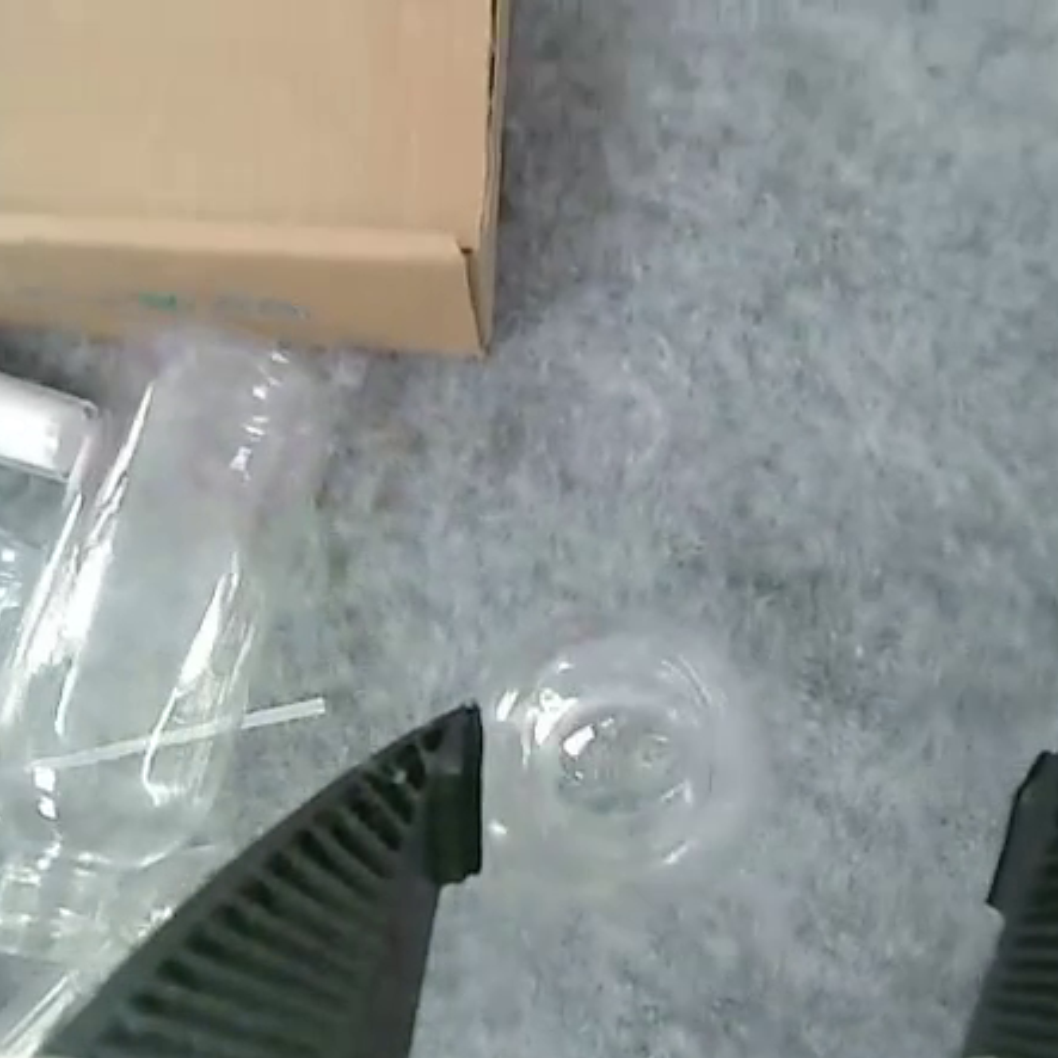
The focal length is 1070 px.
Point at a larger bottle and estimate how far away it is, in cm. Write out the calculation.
Pixel: (137, 646)
Edges: (36, 955), (240, 341)
Apparent span = √((240 - 36)² + (955 - 341)²) = 647 px
Actual span ≈ 13.2 cm
Depth = focal length · actual span / apparent span = 1070 · 13.2 / 647 = 21.8 cm
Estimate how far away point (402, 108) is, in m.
0.240
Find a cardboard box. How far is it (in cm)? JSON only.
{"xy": [89, 165], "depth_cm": 23.9}
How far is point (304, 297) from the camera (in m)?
0.207
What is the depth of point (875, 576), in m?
0.229
